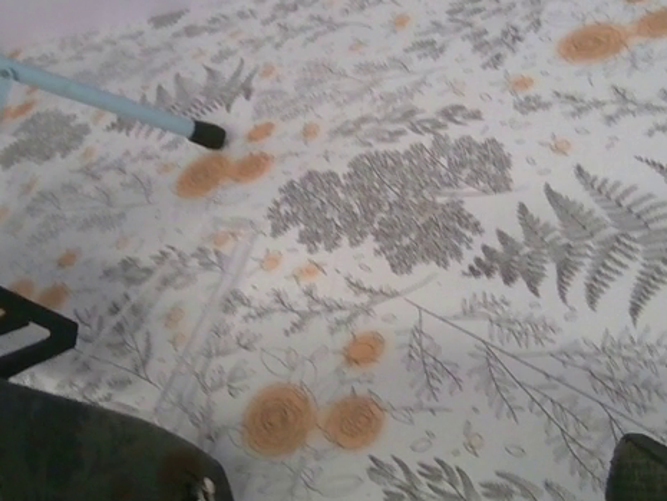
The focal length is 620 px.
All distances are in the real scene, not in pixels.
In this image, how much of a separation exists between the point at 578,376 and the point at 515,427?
0.114ft

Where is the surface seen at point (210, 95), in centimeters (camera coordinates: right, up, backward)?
(-10.8, 13.4, -53.1)

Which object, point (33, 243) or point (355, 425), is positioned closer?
point (355, 425)

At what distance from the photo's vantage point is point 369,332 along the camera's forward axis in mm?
320

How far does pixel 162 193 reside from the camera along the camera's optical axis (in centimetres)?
46.4

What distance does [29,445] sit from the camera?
0.617 feet

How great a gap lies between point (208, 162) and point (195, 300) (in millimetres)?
135

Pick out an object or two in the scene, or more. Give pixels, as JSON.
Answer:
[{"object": "metronome", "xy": [15, 470]}]

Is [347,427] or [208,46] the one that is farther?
[208,46]

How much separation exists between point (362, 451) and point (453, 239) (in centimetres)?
12.6

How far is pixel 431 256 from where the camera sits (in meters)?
0.338

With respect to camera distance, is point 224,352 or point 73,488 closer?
point 73,488

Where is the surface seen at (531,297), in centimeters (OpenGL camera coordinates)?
(9.4, -2.3, -30.1)

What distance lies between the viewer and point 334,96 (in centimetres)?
46.6

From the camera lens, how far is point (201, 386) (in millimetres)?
334

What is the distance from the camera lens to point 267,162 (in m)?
0.442

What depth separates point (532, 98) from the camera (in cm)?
38.9

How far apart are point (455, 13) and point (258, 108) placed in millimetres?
167
